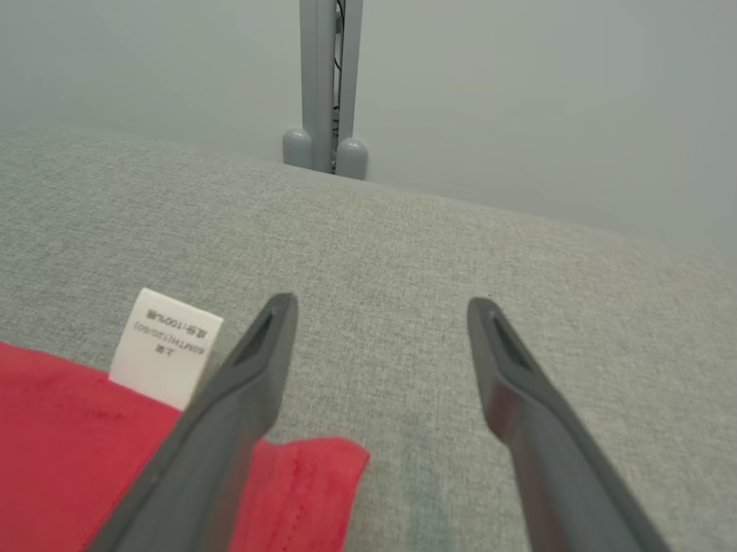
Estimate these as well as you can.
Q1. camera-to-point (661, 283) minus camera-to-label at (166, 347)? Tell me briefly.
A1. About 93 millimetres.

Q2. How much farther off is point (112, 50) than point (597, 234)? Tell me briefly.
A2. Something like 279 millimetres.

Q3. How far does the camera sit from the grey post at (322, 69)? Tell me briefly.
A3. Estimated at 505 millimetres.

